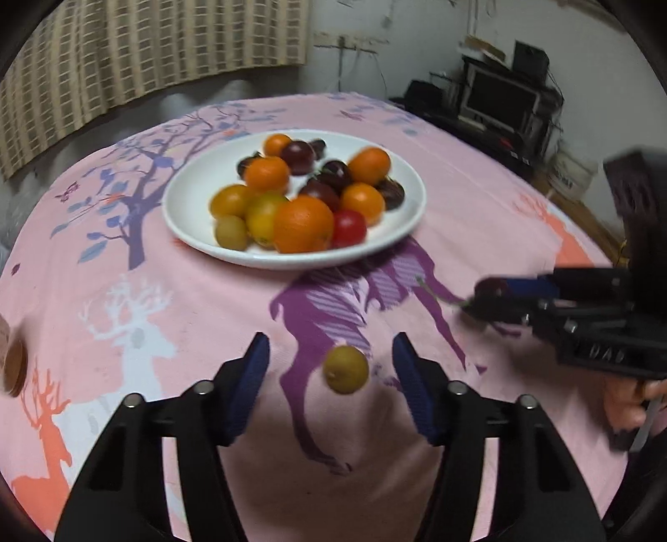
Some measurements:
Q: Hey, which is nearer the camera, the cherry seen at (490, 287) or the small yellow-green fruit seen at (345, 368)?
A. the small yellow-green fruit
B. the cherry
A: A
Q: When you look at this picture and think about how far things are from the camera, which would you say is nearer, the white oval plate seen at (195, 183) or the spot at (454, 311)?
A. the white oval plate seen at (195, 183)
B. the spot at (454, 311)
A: B
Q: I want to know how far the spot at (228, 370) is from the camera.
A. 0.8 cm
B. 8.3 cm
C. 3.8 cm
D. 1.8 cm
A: B
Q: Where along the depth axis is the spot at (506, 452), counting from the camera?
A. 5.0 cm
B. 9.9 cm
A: A
